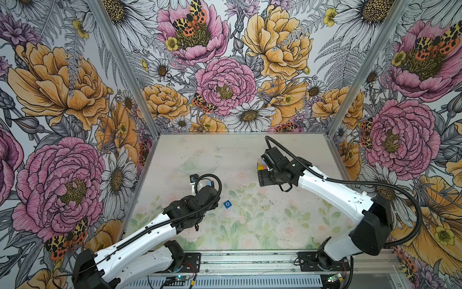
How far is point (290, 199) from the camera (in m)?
0.936
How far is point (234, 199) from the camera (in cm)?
93.5
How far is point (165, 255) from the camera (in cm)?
62.0
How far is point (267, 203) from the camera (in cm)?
92.3
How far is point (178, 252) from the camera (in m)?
0.660
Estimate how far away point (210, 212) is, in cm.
89.3
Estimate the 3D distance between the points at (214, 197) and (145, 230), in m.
0.207
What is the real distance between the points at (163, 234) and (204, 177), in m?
0.237
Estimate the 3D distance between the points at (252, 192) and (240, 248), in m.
0.277
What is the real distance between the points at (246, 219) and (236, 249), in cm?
13.5
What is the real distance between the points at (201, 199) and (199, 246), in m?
0.349
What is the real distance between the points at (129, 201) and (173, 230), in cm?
61.8
